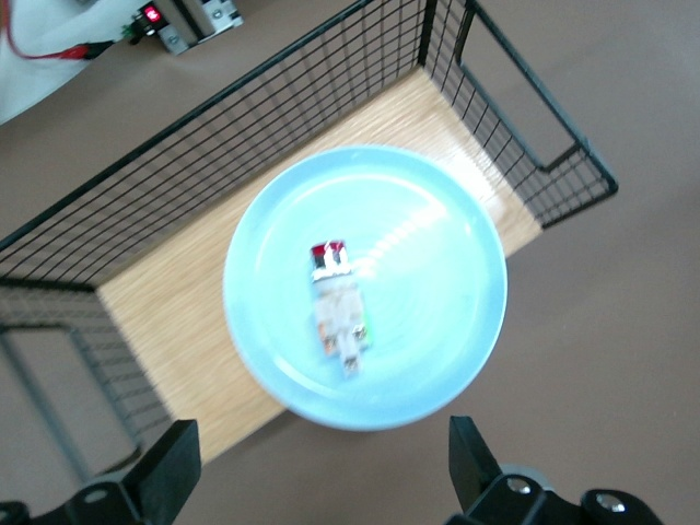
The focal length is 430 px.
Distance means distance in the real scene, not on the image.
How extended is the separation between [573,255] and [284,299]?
1.069ft

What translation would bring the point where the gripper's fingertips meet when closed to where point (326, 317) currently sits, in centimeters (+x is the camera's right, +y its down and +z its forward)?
(-0.6, -3.1, 9.5)

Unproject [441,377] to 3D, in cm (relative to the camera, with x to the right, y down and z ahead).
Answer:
(5.8, 7.3, 27.8)

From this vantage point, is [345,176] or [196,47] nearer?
[345,176]

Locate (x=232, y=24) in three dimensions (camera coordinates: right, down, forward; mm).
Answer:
(-138, -277, 480)

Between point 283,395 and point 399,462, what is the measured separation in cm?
22.6

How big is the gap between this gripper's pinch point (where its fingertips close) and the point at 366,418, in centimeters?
11.5

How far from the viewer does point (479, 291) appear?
285 mm

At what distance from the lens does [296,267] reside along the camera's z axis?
0.293 metres

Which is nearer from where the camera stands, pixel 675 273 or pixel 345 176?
pixel 345 176

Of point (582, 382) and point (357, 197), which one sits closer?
point (357, 197)

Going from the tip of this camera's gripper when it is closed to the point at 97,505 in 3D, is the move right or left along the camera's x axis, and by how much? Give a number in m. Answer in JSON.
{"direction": "left", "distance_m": 0.050}

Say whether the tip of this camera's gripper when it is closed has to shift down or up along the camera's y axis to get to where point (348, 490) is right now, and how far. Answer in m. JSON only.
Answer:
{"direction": "down", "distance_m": 0.171}

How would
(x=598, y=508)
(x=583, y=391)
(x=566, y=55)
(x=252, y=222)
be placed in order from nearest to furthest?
(x=598, y=508) < (x=252, y=222) < (x=583, y=391) < (x=566, y=55)

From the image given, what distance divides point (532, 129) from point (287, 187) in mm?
313

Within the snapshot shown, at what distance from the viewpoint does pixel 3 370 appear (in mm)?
465

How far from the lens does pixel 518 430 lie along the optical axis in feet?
1.436

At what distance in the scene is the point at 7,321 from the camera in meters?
0.271

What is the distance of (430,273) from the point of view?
291mm

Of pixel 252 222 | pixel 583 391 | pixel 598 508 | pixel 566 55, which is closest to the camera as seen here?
pixel 598 508

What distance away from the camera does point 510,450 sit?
436 mm

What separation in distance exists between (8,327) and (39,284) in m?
0.031

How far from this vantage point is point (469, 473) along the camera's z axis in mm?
122

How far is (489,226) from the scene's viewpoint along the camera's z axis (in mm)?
277

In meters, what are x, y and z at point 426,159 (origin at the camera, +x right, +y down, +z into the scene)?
(0.049, -0.073, 0.287)

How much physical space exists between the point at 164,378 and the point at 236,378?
0.051 meters

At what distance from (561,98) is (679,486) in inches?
16.52
